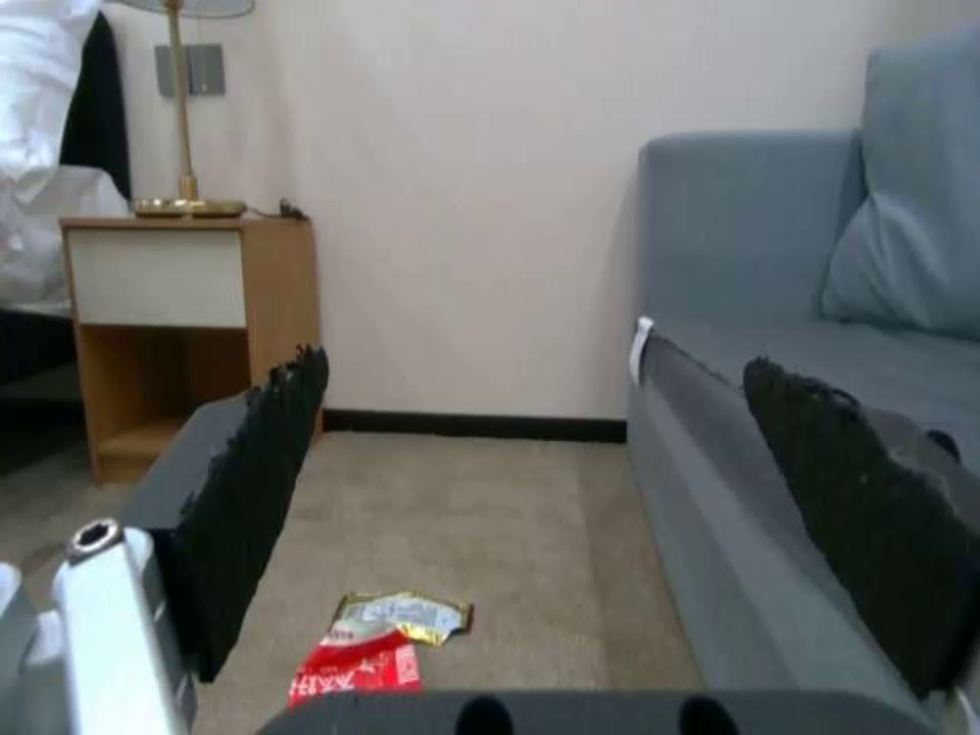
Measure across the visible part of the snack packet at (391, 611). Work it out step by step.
True size ~ 20.2 cm
Edge pixels: (341, 601), (468, 628)
Size in pixels = sqrt((468 - 341)**2 + (628 - 601)**2) = 130 px
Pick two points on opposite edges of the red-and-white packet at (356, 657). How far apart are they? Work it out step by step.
True size ~ 14.0 cm
Edge pixels: (301, 665), (414, 650)
Size in pixels = sqrt((414 - 301)**2 + (665 - 650)**2) = 114 px
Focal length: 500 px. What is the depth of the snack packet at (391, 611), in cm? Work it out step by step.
Depth = focal length * true size / size in pixels = 500 * 20.2 / 130 = 77.7 cm
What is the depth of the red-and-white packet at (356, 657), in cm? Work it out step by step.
Depth = focal length * true size / size in pixels = 500 * 14.0 / 114 = 61.4 cm
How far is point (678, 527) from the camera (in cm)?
69.7
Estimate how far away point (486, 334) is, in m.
1.33
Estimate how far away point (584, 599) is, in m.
0.81
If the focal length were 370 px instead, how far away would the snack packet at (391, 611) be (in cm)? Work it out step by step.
Depth = focal length * true size / size in pixels = 370 * 20.2 / 130 = 57.5 cm
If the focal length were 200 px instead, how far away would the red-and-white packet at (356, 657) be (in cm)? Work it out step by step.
Depth = focal length * true size / size in pixels = 200 * 14.0 / 114 = 24.6 cm
